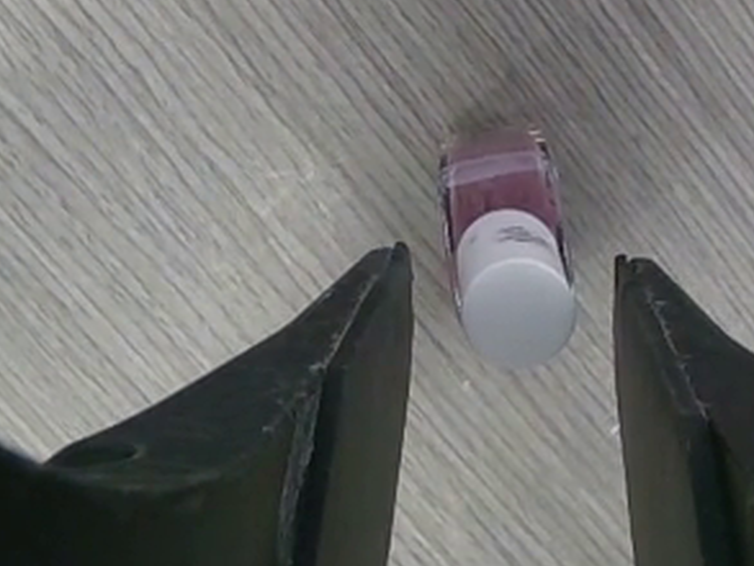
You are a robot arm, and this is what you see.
The z-distance from the camera to the cap at pixel (x=515, y=302) is 0.133 metres.
The real-world width of the cap at pixel (x=515, y=302) is close to 0.014 metres.
